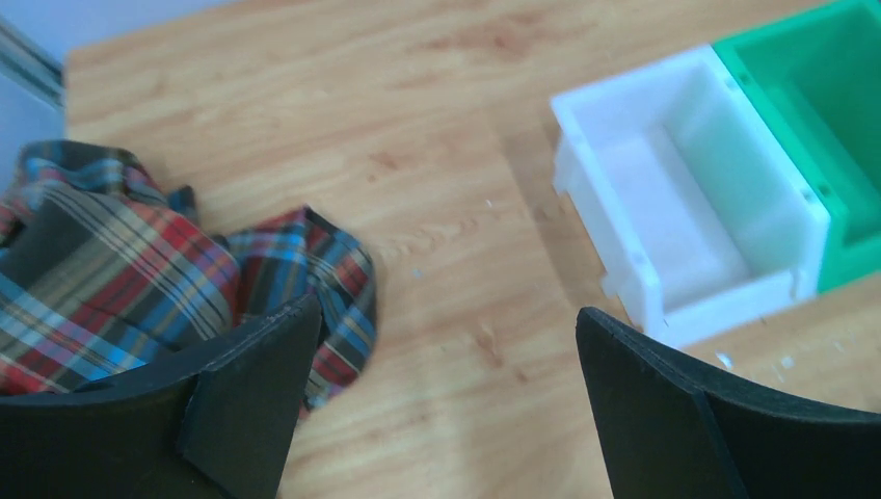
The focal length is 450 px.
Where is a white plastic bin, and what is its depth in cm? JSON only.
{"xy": [704, 215], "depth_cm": 35.0}
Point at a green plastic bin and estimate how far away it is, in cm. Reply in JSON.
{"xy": [802, 62], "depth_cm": 35.7}
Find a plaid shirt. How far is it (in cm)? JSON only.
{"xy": [124, 286], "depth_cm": 25.9}
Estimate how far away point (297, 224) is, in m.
0.329
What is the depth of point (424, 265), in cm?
35.8
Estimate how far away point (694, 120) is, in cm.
33.5
